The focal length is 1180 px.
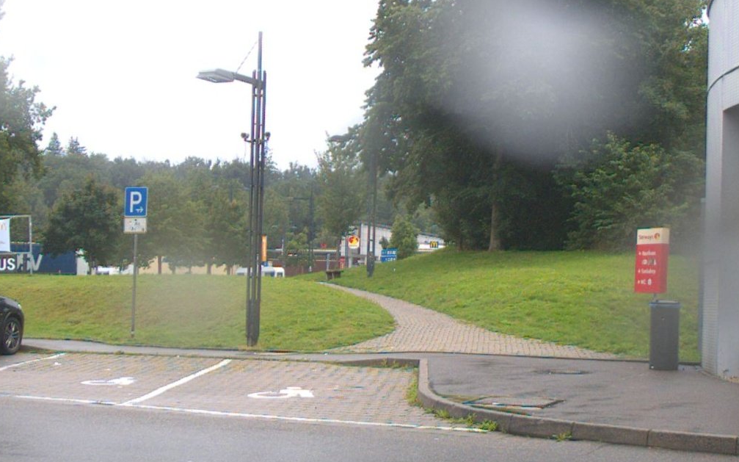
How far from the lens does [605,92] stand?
45.8 meters

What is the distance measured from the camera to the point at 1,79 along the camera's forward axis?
5527 cm

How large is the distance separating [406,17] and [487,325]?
20395mm

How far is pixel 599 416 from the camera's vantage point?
11607 millimetres

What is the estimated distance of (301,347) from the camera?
22489 millimetres

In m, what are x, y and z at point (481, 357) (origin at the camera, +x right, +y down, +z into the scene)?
(1.79, 1.93, 18.98)

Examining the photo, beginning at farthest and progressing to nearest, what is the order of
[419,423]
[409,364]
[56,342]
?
[56,342] → [409,364] → [419,423]

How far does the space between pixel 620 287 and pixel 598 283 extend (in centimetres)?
56

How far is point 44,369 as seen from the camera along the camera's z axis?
63.9 ft

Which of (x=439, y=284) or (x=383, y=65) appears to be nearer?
(x=439, y=284)

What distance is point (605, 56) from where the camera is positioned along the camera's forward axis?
4130 centimetres

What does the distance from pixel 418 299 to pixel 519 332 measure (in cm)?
1074

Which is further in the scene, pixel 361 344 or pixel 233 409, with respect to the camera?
pixel 361 344

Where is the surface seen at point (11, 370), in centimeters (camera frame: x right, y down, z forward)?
(-592, 220, 1948)

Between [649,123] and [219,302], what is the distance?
2148cm

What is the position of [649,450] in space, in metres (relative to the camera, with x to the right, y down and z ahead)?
(2.47, 1.84, 10.43)

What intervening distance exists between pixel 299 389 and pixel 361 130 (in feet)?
98.8

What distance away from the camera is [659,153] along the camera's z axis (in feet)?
133

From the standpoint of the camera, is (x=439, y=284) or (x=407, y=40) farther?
(x=407, y=40)

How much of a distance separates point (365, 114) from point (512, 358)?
2864 centimetres

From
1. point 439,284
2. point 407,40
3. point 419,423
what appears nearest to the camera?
point 419,423

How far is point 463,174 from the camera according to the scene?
5104 centimetres

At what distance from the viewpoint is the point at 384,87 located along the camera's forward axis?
45.1 m
